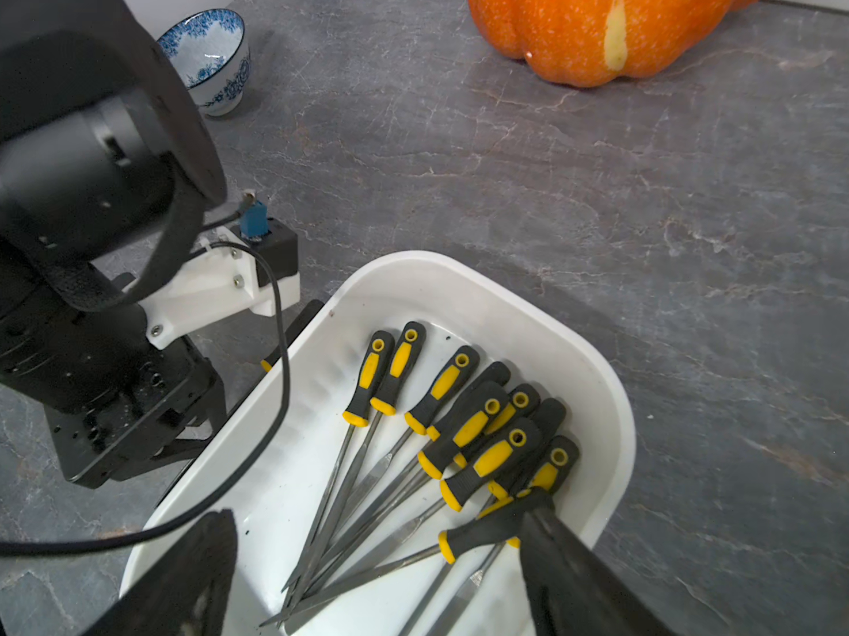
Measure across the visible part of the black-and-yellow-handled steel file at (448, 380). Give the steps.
Physical span ≈ 6.2 cm
Edge pixels: (411, 428), (474, 348)
Span in the image = √((474 − 411)² + (428 − 348)²) = 102 px
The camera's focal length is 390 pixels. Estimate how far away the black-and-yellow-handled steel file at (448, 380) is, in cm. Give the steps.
Distance from the camera = focal length × physical span ÷ span in the image = 390 × 6.2 ÷ 102 = 23.7 cm
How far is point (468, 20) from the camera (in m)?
0.40
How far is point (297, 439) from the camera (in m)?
0.26
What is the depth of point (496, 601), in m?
0.20
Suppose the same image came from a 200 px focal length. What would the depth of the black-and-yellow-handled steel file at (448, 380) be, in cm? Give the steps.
Distance from the camera = focal length × physical span ÷ span in the image = 200 × 6.2 ÷ 102 = 12.2 cm
